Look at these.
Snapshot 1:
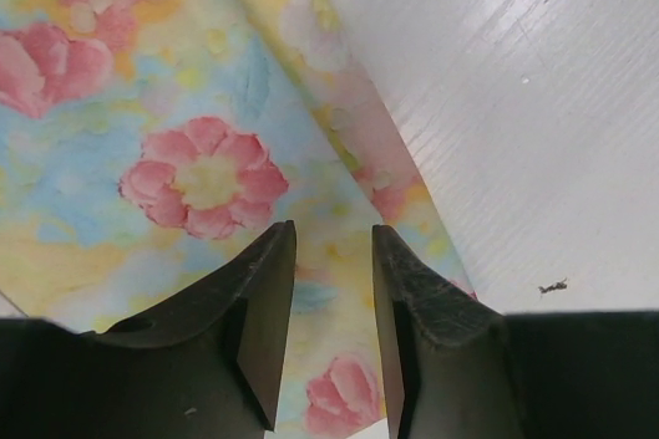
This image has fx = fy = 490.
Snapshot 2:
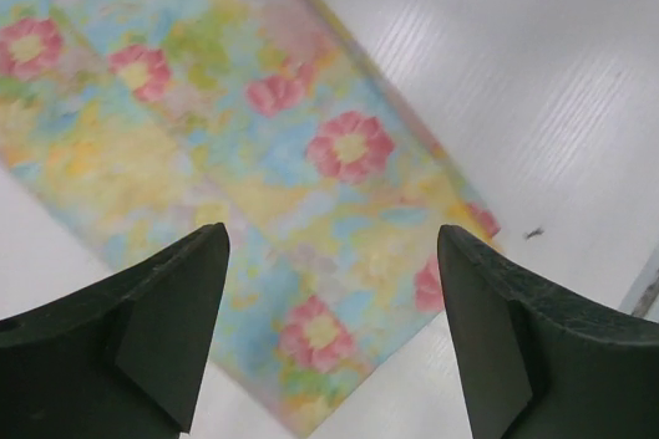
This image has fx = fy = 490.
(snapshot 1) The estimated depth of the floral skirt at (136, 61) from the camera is 155 millimeters.
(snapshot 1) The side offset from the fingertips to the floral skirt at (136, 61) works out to 62 millimeters left.
